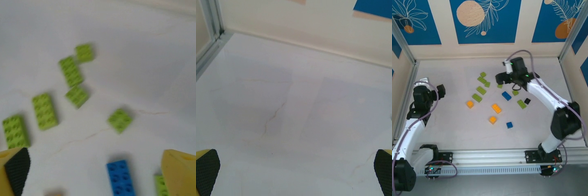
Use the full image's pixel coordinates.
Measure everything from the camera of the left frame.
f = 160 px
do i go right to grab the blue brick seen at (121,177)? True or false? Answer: True.
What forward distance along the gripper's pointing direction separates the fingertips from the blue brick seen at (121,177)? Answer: ~0.09 metres.
